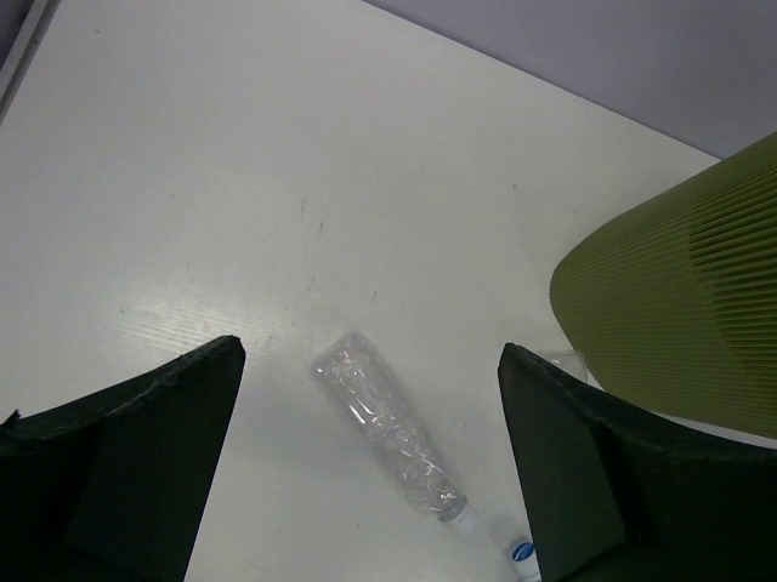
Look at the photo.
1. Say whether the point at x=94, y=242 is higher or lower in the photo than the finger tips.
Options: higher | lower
higher
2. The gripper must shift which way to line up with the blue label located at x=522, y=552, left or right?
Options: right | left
right
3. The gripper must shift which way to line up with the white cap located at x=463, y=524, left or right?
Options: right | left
right
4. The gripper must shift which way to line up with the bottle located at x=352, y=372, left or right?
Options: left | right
left
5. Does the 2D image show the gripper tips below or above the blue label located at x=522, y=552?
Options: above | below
above
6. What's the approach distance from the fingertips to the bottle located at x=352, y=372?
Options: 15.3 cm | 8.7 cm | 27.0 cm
15.3 cm
